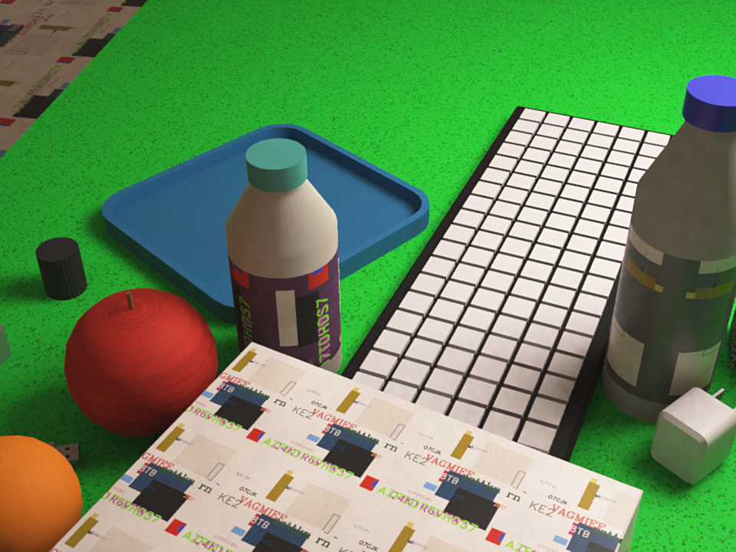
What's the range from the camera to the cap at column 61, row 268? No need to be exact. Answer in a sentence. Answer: The depth at the cap at column 61, row 268 is 609 mm.
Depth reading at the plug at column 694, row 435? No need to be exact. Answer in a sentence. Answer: In camera coordinates, the plug at column 694, row 435 has a depth of 484 mm.
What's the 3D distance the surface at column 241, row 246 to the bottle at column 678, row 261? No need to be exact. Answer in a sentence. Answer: As the crow flies, the surface at column 241, row 246 to the bottle at column 678, row 261 is 212 mm.
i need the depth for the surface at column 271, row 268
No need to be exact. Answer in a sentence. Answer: The surface at column 271, row 268 is at a depth of 502 mm.
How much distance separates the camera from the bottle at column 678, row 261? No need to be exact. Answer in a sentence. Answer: The bottle at column 678, row 261 lies at roughly 473 mm from the camera.
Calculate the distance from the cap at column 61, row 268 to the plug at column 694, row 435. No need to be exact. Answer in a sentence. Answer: A string stretched from the cap at column 61, row 268 to the plug at column 694, row 435 would measure 375 mm.
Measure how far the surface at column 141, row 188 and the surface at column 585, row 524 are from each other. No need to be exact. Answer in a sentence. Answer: The real-world distance between the surface at column 141, row 188 and the surface at column 585, row 524 is approximately 415 mm.
